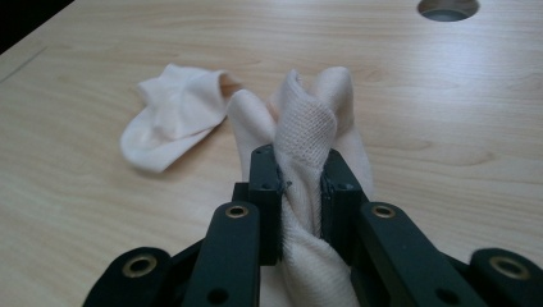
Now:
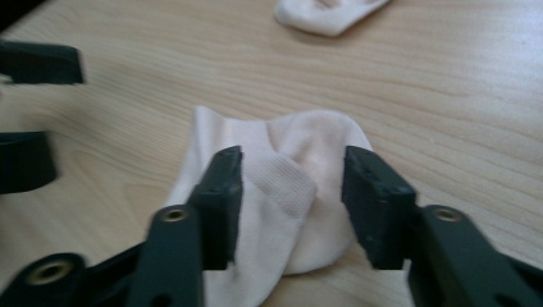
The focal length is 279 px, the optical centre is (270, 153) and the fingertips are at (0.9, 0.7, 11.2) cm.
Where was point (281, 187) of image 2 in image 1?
out of view
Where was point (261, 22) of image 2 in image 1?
[111, 147]
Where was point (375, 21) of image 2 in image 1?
[202, 150]
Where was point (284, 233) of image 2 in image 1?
out of view
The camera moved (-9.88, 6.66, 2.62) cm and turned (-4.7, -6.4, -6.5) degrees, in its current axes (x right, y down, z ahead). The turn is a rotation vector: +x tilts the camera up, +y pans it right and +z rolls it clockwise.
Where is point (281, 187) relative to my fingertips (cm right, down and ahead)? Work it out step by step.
Same point in image 1: out of view, so can't triangulate
Depth ≈ 11.0 cm
Right of the camera = (x - centre x) · depth / focal length = (281 - 270) · 11.0 / 279 = 0.4 cm
Down from the camera = (y - centre y) · depth / focal length = (187 - 153) · 11.0 / 279 = 1.3 cm
Offset = (right, down, depth) - fingertips = (0.4, 1.3, 11.0) - (0.9, 0.7, 11.2) = (-0.5, 0.6, -0.2) cm
Between the fingers? yes
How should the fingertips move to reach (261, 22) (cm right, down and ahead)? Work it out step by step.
Same point in image 1: (111, 147)
Lens distortion: small
Without the rotation = (111, 147) rotated by (4.7, 6.4, 6.5) degrees = (152, 110)
Shift in x = 152 - 261 = -109 px
Pixels from centre = 152 - 270 = -118 px
Depth = (focal length · move right - pixels from centre · move ahead) / shift = (279 · (-9.88) - (-118) · 2.62) / (-109) = (-2756.52 - (-309.16)) / (-109) = -2447.36 / (-109) = 22.5 cm
Right of the camera = (x - centre x) · depth / focal length = (261 - 270) · 22.5 / 279 = -0.7 cm
Down from the camera = (y - centre y) · depth / focal length = (22 - 153) · 22.5 / 279 = -10.6 cm
Offset = (right, down, depth) - fingertips = (-0.7, -10.6, 22.5) - (0.9, 0.7, 11.2) = (-1.6, -11.3, 11.3) cm
Between the fingers? no
